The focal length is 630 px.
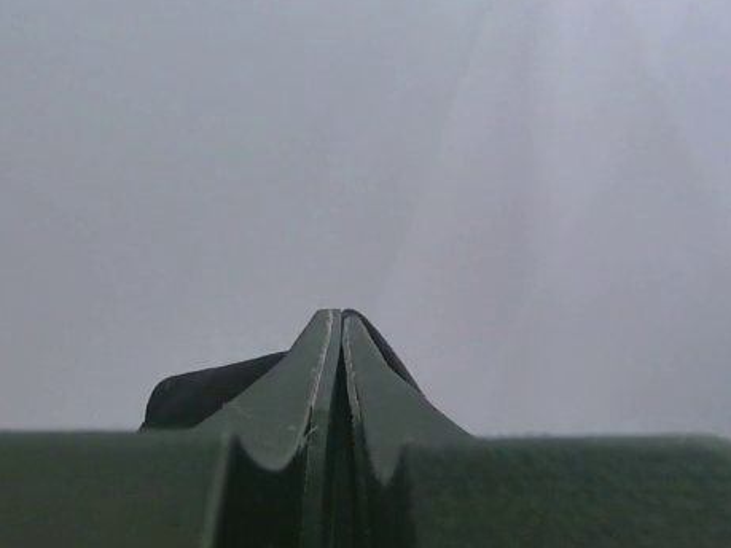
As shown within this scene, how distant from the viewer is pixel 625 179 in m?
0.828

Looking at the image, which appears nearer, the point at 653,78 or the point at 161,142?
the point at 161,142

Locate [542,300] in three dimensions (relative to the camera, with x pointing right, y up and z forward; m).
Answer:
(0.250, -0.037, 0.895)

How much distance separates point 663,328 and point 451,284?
0.977ft

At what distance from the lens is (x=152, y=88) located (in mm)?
649

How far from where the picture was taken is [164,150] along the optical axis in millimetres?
675

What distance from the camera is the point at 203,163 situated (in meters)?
0.705

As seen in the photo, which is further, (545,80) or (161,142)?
(545,80)

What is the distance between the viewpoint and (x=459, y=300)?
2.924ft

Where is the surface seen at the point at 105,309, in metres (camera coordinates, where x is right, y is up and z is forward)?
(-0.297, -0.041, 0.705)

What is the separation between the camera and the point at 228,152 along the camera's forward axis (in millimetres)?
716

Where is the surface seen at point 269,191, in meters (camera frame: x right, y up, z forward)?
(-0.119, 0.102, 0.770)

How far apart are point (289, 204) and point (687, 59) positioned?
528 mm

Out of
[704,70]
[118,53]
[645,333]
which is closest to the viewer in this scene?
[118,53]

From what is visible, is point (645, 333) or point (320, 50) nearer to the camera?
point (320, 50)

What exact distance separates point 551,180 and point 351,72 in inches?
12.07

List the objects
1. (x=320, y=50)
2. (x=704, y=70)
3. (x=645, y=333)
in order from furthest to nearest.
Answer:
1. (x=645, y=333)
2. (x=704, y=70)
3. (x=320, y=50)

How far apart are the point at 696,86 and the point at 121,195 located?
2.312ft

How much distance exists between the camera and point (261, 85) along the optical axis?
703 millimetres

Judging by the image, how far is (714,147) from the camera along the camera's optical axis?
0.797 meters

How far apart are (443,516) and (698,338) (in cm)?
95.1

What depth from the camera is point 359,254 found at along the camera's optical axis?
853 millimetres

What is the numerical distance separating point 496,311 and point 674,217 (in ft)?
0.869
